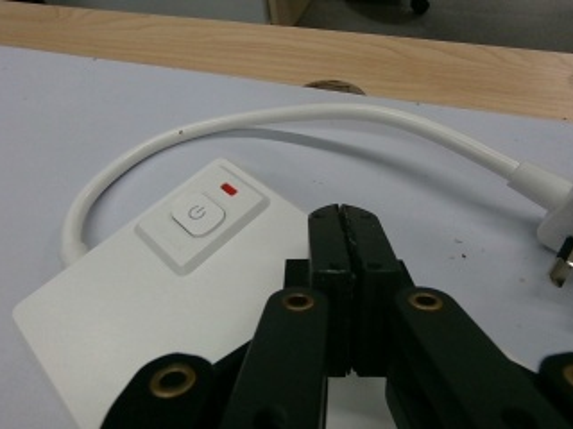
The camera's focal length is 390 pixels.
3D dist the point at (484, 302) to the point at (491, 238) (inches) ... 1.1
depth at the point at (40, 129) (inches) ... 8.4
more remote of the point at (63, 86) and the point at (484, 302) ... point at (63, 86)
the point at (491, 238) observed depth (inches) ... 5.6
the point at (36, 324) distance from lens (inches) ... 4.6
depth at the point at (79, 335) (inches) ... 4.4
